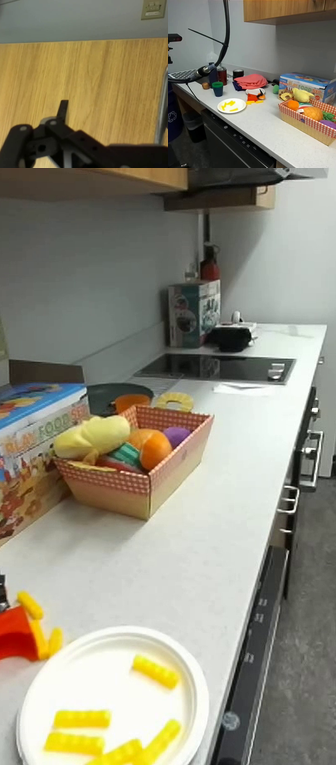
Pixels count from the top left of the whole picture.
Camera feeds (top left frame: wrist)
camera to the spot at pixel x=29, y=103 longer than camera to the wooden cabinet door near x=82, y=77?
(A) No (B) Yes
B
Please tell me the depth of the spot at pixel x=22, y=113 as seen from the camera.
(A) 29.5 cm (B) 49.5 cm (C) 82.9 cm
A
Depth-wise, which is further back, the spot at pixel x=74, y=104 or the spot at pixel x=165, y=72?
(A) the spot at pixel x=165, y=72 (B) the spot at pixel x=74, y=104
B
